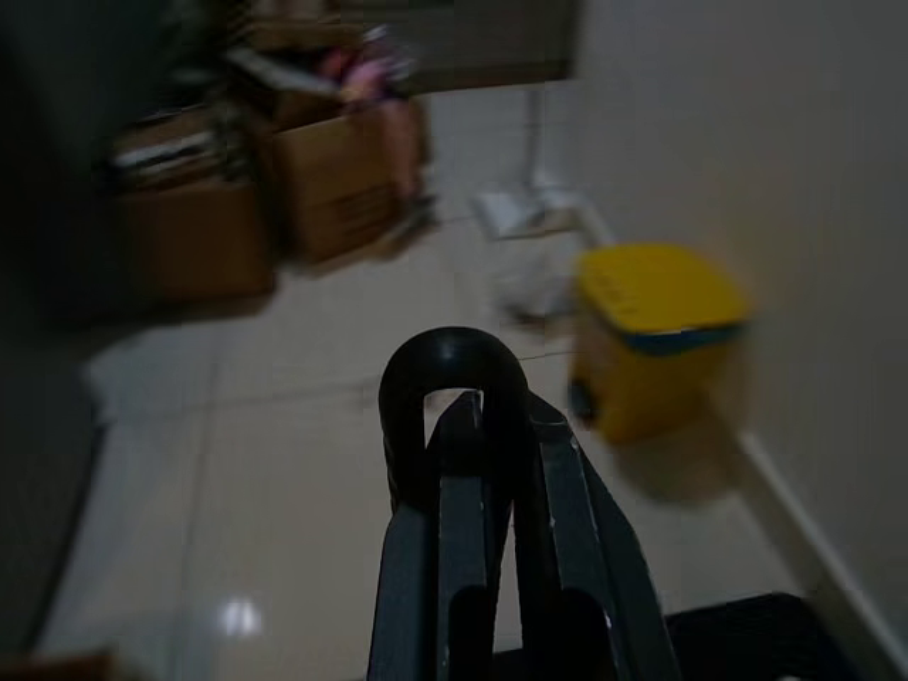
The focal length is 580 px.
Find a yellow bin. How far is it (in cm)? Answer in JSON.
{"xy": [650, 325], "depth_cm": 80.9}
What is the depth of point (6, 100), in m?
0.83
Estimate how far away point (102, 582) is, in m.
0.83
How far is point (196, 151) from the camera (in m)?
1.08
